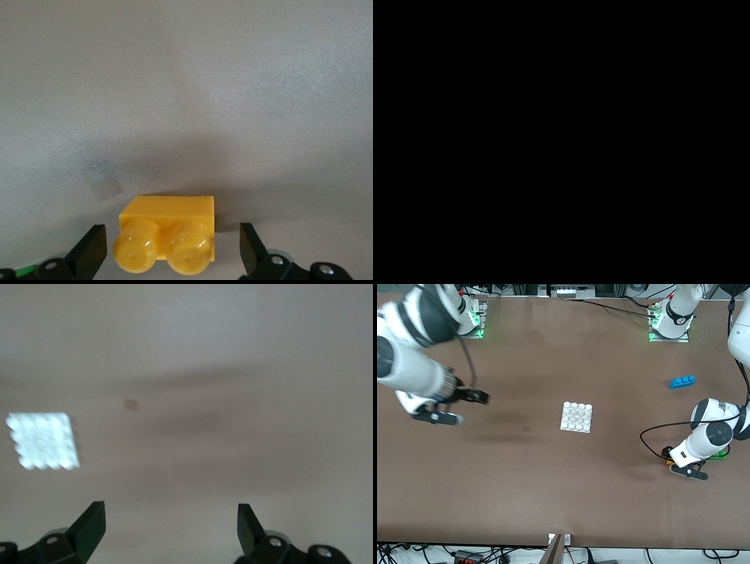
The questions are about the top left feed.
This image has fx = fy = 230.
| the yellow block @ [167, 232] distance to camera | 14.3 centimeters |
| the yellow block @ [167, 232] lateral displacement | Left: 0.3 centimeters |
